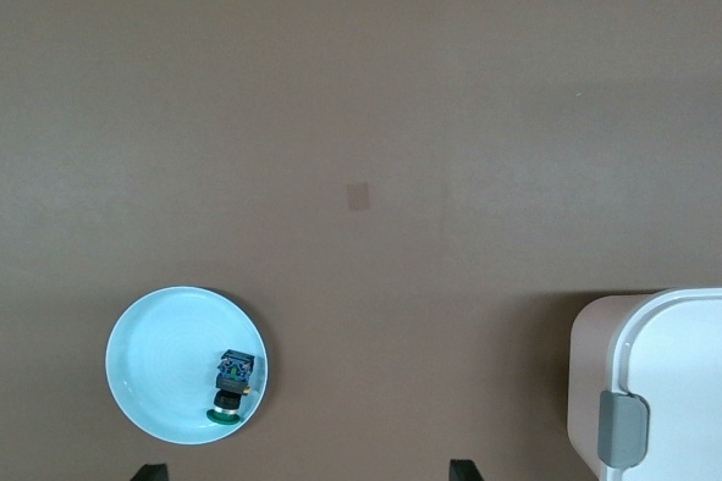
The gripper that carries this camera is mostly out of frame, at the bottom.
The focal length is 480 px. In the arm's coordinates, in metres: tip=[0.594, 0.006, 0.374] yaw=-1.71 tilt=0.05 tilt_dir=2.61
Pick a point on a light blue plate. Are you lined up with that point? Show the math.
Light blue plate: pixel (171, 337)
Spot straight below the gripper: (339, 301)
Gap right in the picture: about -0.196 m
Gap up in the picture: about -0.039 m
Picture right, in the arm's axes = (cos(yaw), sin(yaw)) = (cos(-1.71), sin(-1.71)) = (-0.139, -0.990)
Picture up, in the arm's axes = (-sin(yaw), cos(yaw)) = (0.990, -0.139)
Move = gap right * picture right + gap up * picture up = -0.196 * (-0.139, -0.990) + (-0.039) * (0.990, -0.139) = (-0.011, 0.199) m
Target = tip + move = (0.594, 0.006) + (-0.011, 0.199) = (0.583, 0.205) m
Distance to move = sqrt((-0.011)^2 + 0.199^2) = 0.199 m
Lined up (within 0.02 m)? 0.199 >= 0.02, so no
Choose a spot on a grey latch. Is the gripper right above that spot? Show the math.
Grey latch: pixel (622, 413)
Spot straight below the gripper: (339, 301)
Gap right in the picture: about 0.239 m
Gap up in the picture: about -0.075 m
Picture right, in the arm's axes = (cos(yaw), sin(yaw)) = (cos(-1.71), sin(-1.71)) = (-0.139, -0.990)
Picture up, in the arm's axes = (-sin(yaw), cos(yaw)) = (0.990, -0.139)
Move = gap right * picture right + gap up * picture up = 0.239 * (-0.139, -0.990) + (-0.075) * (0.990, -0.139) = (-0.107, -0.226) m
Target = tip + move = (0.594, 0.006) + (-0.107, -0.226) = (0.487, -0.220) m
Distance to move = sqrt((-0.107)^2 + (-0.226)^2) = 0.250 m
Lined up (within 0.02 m)? 0.250 >= 0.02, so no
